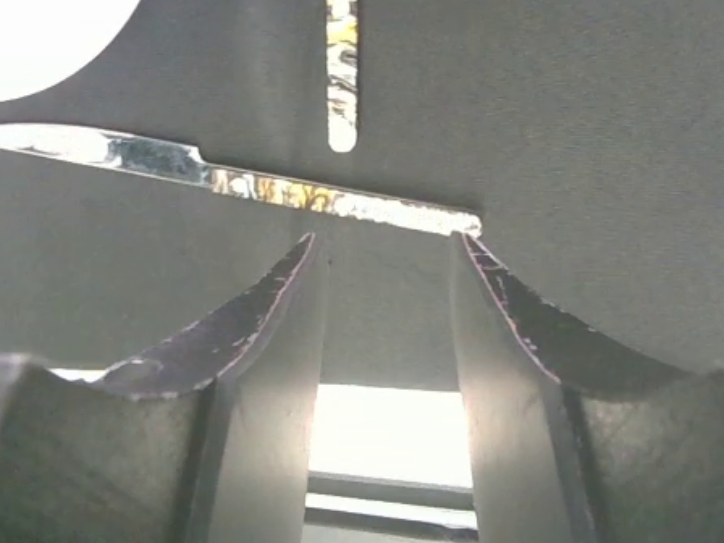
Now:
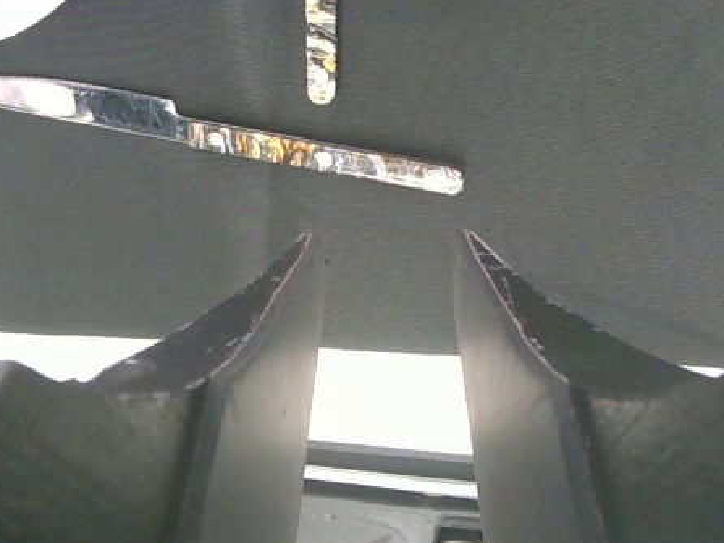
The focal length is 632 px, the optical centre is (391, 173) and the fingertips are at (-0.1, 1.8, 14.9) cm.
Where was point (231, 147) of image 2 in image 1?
[254, 193]
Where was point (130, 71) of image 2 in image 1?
[155, 120]
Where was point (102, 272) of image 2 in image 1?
[125, 311]
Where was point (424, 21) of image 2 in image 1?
[442, 71]
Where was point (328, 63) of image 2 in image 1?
[349, 113]
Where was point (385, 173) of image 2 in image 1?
[404, 218]
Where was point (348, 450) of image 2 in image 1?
[368, 481]
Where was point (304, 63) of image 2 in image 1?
[325, 113]
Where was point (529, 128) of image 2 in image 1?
[546, 174]
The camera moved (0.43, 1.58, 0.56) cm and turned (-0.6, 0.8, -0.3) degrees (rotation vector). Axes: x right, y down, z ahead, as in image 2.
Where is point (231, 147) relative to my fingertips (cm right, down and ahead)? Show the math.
Same point in image 1: (254, 193)
Lens distortion: small
With the camera's turn undone = (254, 193) rotated by (0.6, -0.8, 0.3) degrees = (245, 186)
Parallax in y = 186 - 147 = 39 px
Pixels from centre = 186 - 173 = 13 px
Depth = (focal length * move down - pixels from centre * move ahead) / parallax = (632 * 1.58 - 13 * 0.56) / 39 = (998.56 - 7.28) / 39 = 991.28 / 39 = 25.4 cm
Right of the camera = (x - centre x) * depth / focal length = (231 - 391) * 25.4 / 632 = -6.4 cm
Down from the camera = (y - centre y) * depth / focal length = (147 - 173) * 25.4 / 632 = -1.0 cm
Offset = (right, down, depth) - fingertips = (-6.4, -1.0, 25.4) - (-0.1, 1.8, 14.9) = (-6.3, -2.8, 10.5) cm
Would the fingertips close on that exact spot? no
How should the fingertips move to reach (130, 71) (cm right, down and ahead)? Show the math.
Same point in image 1: (155, 120)
Lens distortion: small
With the camera's turn undone = (155, 120) rotated by (0.6, -0.8, 0.3) degrees = (145, 112)
Parallax in y = 112 - 71 = 41 px
Pixels from centre = 112 - 173 = -61 px
Depth = (focal length * move down - pixels from centre * move ahead) / parallax = (632 * 1.58 - (-61) * 0.56) / 41 = (998.56 - (-34.16)) / 41 = 1032.72 / 41 = 25.2 cm
Right of the camera = (x - centre x) * depth / focal length = (130 - 391) * 25.2 / 632 = -10.4 cm
Down from the camera = (y - centre y) * depth / focal length = (71 - 173) * 25.2 / 632 = -4.1 cm
Offset = (right, down, depth) - fingertips = (-10.4, -4.1, 25.2) - (-0.1, 1.8, 14.9) = (-10.3, -5.9, 10.3) cm
Would the fingertips close on that exact spot? no
